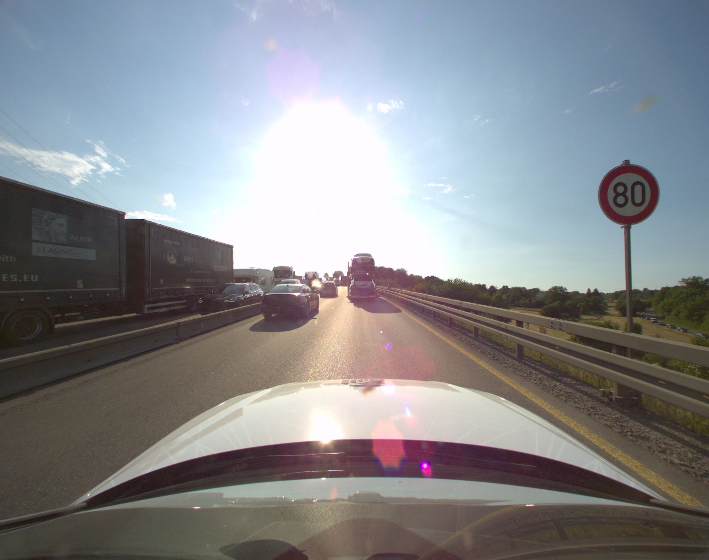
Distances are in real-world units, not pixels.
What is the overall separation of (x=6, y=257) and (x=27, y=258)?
41cm

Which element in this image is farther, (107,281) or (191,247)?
(191,247)

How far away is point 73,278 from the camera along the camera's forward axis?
7.66 metres

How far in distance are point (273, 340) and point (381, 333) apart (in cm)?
295

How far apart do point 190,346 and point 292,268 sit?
29.8 meters

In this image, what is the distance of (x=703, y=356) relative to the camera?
1484 inches

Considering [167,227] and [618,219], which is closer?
[618,219]

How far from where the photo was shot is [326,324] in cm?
931

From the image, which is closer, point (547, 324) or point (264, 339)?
point (547, 324)

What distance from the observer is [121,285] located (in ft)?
30.5

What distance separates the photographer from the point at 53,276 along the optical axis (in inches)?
277

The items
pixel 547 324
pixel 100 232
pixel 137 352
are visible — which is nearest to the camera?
pixel 547 324

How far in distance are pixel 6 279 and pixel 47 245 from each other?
1.20 metres

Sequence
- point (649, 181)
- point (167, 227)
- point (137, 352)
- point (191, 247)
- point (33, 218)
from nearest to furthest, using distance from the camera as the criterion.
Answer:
point (649, 181) → point (137, 352) → point (33, 218) → point (167, 227) → point (191, 247)

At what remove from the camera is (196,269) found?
13770 millimetres

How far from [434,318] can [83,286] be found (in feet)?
38.2

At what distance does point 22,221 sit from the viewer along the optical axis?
655 cm

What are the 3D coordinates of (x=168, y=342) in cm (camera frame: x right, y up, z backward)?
(-469, -154, -651)

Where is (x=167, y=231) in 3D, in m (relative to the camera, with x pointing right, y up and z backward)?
(-8.44, 2.03, -11.68)

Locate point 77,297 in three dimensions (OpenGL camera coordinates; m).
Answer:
(-8.24, -0.56, -7.74)

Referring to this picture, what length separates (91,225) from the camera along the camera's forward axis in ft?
27.1

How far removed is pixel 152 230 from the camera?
10711mm

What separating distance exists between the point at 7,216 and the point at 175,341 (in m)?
4.77
